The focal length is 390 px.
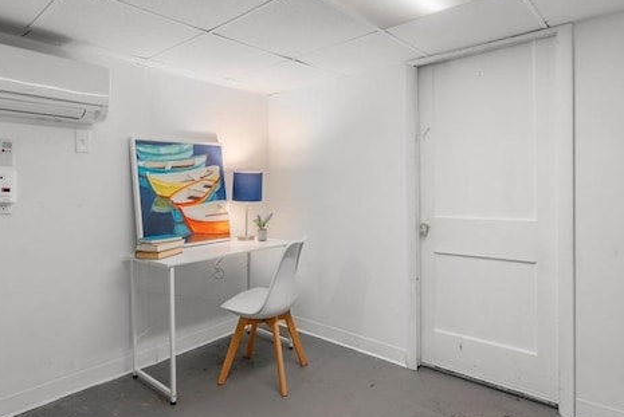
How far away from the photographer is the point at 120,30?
211cm

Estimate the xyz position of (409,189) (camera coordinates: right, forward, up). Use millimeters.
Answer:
(706, 2903, 144)

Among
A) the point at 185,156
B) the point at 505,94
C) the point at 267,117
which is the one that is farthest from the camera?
the point at 267,117

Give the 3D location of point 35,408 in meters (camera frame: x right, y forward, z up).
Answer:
(-1.64, 2.32, -1.18)

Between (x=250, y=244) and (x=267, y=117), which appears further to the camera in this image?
(x=267, y=117)

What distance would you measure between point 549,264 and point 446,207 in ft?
2.30

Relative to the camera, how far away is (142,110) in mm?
2777

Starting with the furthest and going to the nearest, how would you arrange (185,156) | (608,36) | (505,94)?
(185,156), (505,94), (608,36)

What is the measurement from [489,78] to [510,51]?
0.19 meters

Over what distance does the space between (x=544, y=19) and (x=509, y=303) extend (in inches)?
66.9

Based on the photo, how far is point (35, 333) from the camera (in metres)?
2.32

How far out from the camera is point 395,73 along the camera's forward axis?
2.91 m

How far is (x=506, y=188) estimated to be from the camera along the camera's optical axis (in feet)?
8.49

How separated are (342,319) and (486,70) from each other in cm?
217

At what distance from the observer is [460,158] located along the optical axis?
9.07 ft

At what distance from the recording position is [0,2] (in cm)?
173

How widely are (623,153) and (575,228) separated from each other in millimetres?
460

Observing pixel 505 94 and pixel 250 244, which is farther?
pixel 250 244

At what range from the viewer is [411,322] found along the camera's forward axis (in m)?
2.96

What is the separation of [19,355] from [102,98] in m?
1.59

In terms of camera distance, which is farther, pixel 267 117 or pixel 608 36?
pixel 267 117

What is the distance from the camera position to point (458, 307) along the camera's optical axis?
2.84 metres

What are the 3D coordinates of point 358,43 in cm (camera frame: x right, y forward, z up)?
(29, 244, 105)
